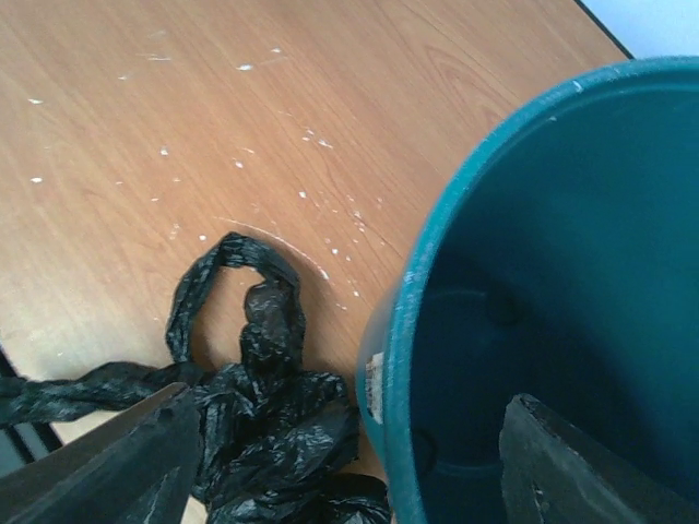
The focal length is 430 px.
### which one is more distant the spot at pixel (277,16) or the spot at pixel (677,252)
The spot at pixel (277,16)

### Has the spot at pixel (530,268) got more than 20 centimetres of space between it and the camera?
Yes

### Give me the depth of the spot at pixel (493,112).
46.1 centimetres

### Tell me how far it is between the spot at pixel (298,440) and the spot at pixel (277,16).
42.2 centimetres

